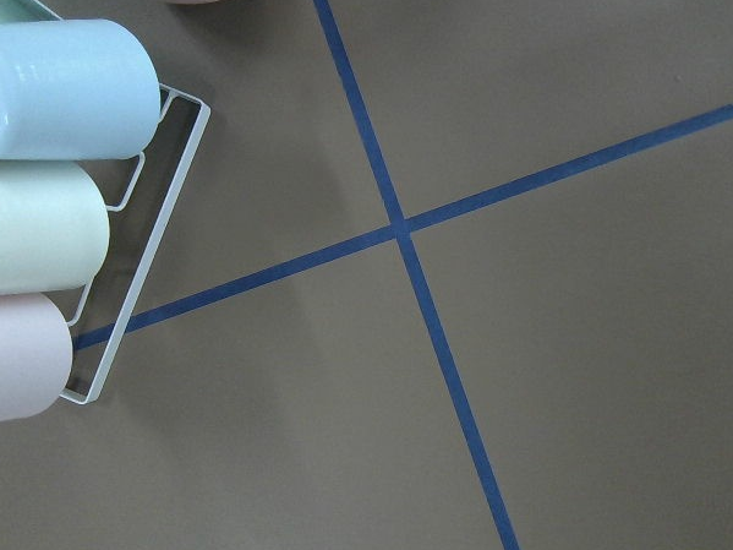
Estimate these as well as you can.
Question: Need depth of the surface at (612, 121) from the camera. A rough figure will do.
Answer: 38 centimetres.

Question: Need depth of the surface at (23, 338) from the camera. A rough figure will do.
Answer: 30 centimetres.

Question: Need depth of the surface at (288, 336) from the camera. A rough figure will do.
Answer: 40 centimetres.

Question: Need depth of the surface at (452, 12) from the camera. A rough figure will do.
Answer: 39 centimetres.

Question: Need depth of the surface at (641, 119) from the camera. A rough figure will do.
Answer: 38 centimetres.

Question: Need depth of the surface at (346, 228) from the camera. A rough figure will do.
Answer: 40 centimetres.

